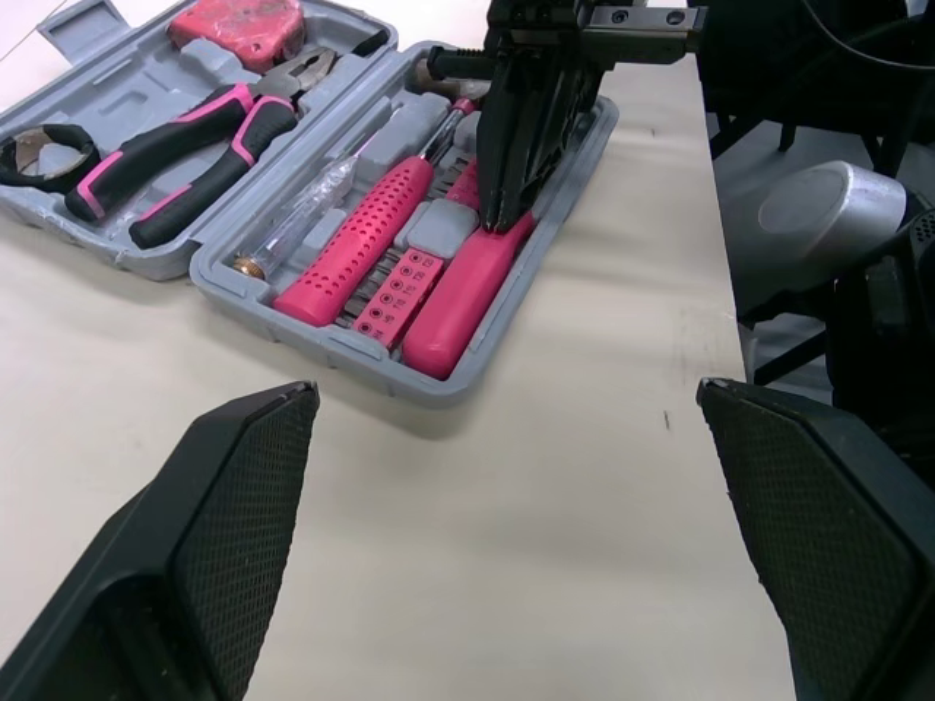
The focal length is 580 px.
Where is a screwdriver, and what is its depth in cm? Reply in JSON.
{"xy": [313, 300], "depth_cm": 21.2}
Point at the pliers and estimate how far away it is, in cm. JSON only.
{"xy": [254, 113], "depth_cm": 26.5}
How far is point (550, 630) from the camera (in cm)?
17.4
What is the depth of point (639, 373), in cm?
22.8
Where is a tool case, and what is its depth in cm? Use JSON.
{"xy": [132, 81], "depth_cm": 28.4}
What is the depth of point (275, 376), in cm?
21.3
